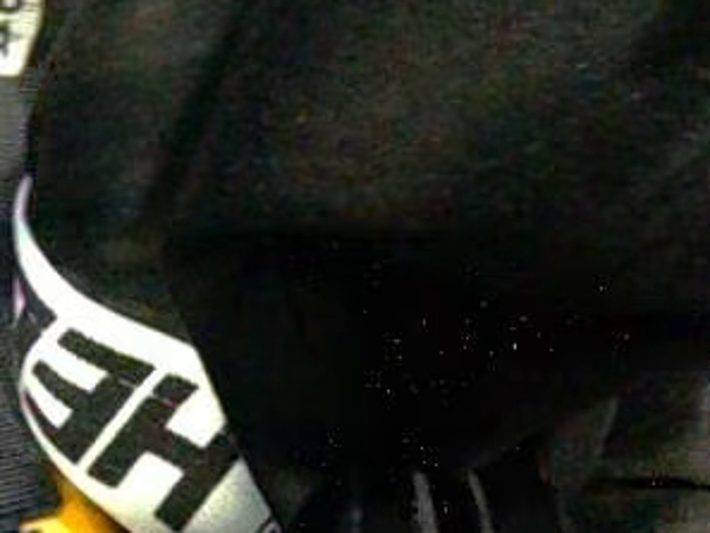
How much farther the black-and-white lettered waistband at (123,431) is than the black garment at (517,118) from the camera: 4.5 centimetres.
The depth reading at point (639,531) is 9.8 centimetres.
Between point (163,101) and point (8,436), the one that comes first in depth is point (163,101).
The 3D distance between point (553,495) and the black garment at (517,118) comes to 3.4 centimetres.
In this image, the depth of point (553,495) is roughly 8.4 centimetres.
